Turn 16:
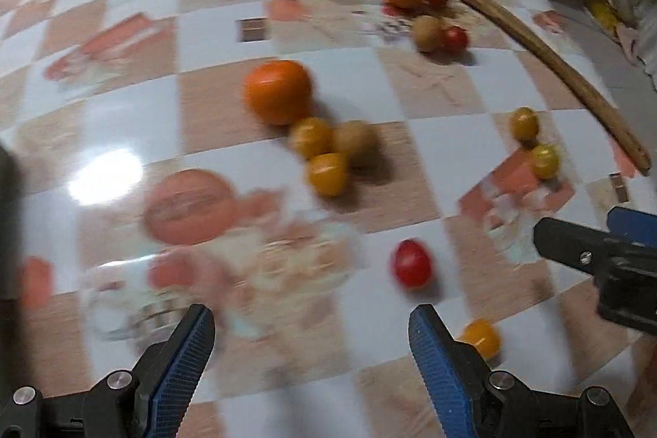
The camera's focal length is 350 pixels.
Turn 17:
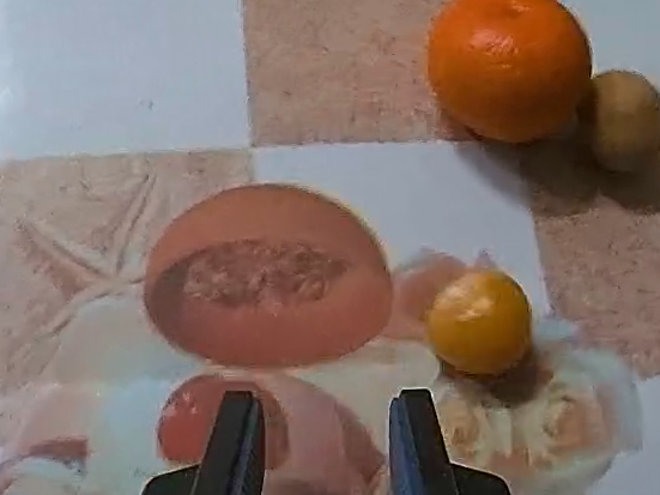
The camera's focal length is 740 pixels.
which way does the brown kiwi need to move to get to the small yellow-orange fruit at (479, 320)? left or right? Left.
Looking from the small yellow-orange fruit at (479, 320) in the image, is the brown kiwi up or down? Up.
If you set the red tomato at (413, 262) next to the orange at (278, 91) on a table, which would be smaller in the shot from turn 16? The red tomato.
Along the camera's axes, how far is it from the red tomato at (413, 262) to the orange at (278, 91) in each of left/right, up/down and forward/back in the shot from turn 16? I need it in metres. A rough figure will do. Left: 0.06 m; up: 0.08 m; forward: 0.01 m.
